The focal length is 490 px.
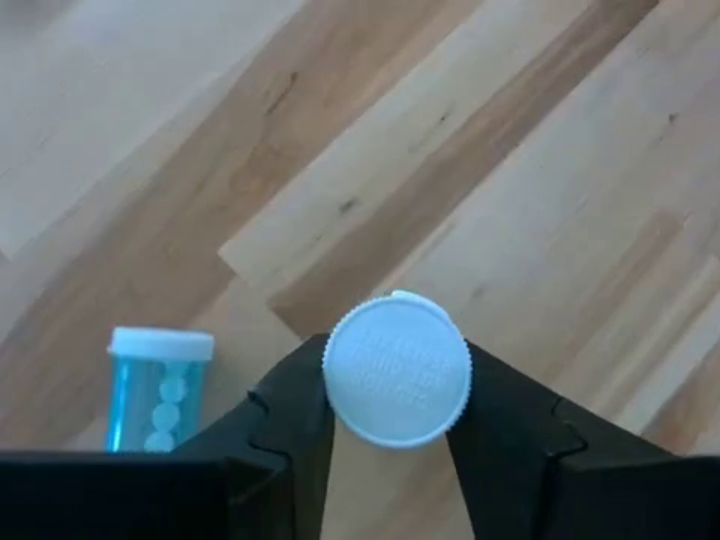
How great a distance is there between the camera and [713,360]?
0.153 metres

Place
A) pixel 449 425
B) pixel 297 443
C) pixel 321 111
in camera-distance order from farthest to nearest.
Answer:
pixel 321 111 > pixel 449 425 > pixel 297 443

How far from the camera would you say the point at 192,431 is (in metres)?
0.136

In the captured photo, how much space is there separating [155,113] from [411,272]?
98 mm

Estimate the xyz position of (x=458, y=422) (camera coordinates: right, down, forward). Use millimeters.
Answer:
(18, 28, 90)

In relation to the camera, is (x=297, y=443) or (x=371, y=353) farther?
(x=371, y=353)

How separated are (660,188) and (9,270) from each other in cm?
21.0

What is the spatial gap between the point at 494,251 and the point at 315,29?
0.096 metres

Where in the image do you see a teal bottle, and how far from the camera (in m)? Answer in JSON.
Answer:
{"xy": [158, 393], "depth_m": 0.134}

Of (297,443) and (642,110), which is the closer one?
(297,443)

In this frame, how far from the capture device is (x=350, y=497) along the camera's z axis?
140mm

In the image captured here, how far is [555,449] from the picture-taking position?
6.1cm

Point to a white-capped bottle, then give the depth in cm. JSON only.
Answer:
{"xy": [396, 372], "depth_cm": 8.2}

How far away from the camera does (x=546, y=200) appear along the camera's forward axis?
15.9 cm

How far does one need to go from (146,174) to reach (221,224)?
0.029 metres

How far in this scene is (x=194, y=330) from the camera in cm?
14.6

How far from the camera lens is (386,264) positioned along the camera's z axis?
153 millimetres

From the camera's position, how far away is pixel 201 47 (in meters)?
0.162

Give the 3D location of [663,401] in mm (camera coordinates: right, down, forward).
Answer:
(93, 40, 150)
